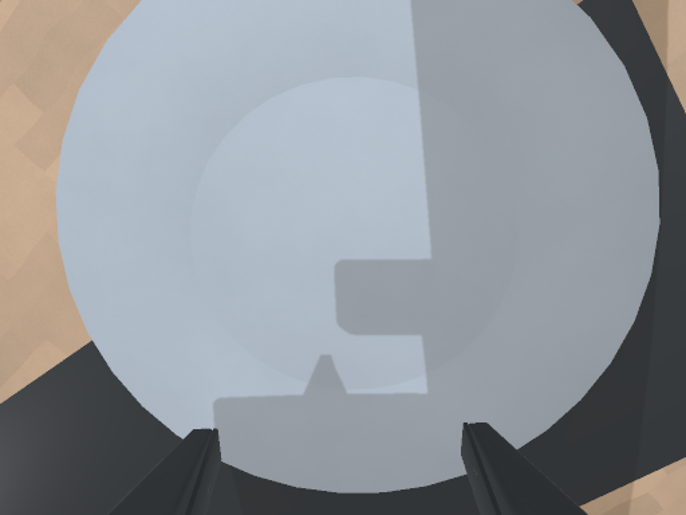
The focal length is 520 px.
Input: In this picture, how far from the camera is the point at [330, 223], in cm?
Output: It's 23.0cm away.
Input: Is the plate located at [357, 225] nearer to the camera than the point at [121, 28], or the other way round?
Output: The point at [121, 28] is closer.
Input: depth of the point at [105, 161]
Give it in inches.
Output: Estimated at 8.5in.
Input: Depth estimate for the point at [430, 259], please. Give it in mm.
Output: It's roughly 234mm from the lens.
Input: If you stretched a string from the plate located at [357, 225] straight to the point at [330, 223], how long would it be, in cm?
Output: Approximately 1.2cm.
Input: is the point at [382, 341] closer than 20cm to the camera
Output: No.
